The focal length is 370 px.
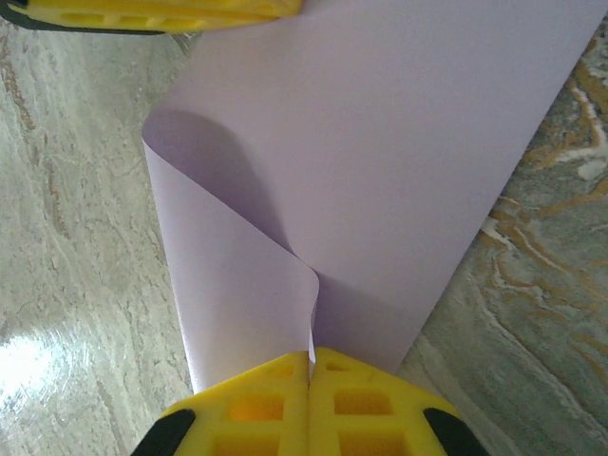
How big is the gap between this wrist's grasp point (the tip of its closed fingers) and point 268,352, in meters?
0.01

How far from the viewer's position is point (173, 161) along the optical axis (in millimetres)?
120

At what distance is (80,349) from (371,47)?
15.1 centimetres

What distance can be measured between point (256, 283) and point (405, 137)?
0.06 m

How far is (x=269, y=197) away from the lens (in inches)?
4.09

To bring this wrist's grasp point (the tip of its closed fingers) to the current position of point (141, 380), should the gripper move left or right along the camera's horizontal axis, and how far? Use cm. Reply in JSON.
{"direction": "left", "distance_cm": 5.9}

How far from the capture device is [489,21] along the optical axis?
3.07 inches

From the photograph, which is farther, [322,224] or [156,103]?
[156,103]

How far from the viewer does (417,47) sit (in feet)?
0.28

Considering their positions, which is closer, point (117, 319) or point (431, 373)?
point (431, 373)

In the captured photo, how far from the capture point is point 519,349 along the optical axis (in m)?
0.08

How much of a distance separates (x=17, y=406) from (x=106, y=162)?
12.2cm

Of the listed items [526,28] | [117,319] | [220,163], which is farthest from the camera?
[117,319]

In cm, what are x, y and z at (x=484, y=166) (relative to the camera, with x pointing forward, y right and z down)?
(8.0, 3.9, -1.3)

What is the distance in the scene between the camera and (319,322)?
0.319 feet

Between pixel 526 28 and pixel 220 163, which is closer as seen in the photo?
pixel 526 28

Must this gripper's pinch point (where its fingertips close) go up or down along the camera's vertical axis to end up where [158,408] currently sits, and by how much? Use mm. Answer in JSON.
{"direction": "down", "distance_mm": 27}

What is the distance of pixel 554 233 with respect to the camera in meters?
0.08

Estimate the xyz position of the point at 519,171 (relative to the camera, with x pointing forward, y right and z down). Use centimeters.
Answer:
(7.9, 4.6, -1.2)

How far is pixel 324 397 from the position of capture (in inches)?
2.65

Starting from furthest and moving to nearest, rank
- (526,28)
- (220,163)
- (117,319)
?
(117,319)
(220,163)
(526,28)

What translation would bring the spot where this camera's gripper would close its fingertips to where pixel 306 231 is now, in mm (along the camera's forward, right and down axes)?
(5, -1, -35)

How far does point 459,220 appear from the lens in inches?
3.25

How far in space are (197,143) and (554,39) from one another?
94 millimetres

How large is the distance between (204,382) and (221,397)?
53mm

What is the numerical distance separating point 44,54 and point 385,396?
190 mm

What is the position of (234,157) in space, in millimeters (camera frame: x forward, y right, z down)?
(109, -21, -21)
